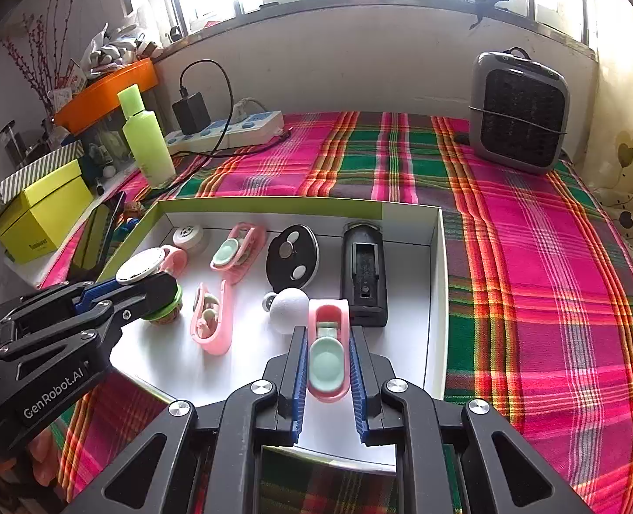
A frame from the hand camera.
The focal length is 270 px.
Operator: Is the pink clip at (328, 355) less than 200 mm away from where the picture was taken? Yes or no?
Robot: Yes
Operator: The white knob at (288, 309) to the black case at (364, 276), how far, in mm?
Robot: 45
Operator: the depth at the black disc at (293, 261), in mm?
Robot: 164
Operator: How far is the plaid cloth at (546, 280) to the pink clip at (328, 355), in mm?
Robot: 167
